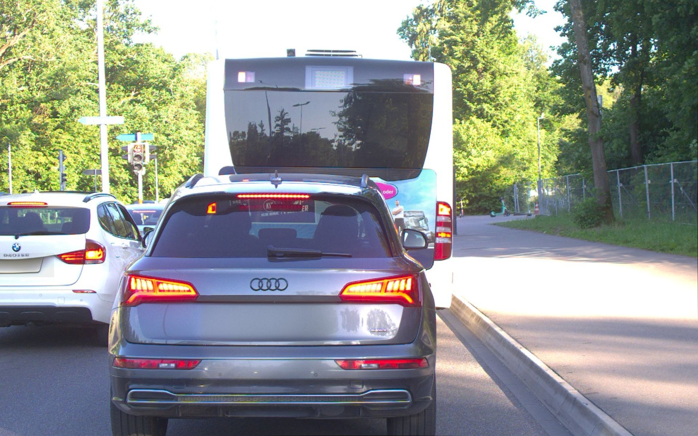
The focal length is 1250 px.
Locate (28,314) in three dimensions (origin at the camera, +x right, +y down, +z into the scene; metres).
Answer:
(-2.97, 0.93, 11.61)

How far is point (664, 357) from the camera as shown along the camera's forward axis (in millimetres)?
10198

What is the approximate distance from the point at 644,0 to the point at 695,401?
117ft

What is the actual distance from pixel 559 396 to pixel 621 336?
9.27 ft

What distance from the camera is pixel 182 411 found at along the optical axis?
21.4 feet

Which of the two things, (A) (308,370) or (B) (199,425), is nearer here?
(A) (308,370)

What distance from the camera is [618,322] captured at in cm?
1288

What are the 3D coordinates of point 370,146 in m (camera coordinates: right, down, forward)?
(0.24, -0.66, 12.38)

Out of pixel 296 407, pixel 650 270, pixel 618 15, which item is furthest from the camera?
pixel 618 15

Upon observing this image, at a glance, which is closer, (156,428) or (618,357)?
(156,428)

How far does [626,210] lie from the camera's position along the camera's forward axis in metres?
46.1

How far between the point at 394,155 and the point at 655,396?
466cm

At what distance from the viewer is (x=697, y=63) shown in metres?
41.3

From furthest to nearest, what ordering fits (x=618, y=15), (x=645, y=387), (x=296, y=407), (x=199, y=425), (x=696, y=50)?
1. (x=618, y=15)
2. (x=696, y=50)
3. (x=645, y=387)
4. (x=199, y=425)
5. (x=296, y=407)

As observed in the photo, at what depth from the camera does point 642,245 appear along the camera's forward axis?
28893 mm

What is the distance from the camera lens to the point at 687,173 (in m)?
40.3

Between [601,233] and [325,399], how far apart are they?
2861 cm

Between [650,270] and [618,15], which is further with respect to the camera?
[618,15]

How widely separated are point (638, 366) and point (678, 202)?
3203cm

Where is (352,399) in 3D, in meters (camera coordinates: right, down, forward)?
(0.03, 0.97, 6.51)

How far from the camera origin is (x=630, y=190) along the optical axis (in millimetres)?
44141

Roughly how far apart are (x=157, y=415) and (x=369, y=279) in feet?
4.34

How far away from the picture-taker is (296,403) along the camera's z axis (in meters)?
6.48
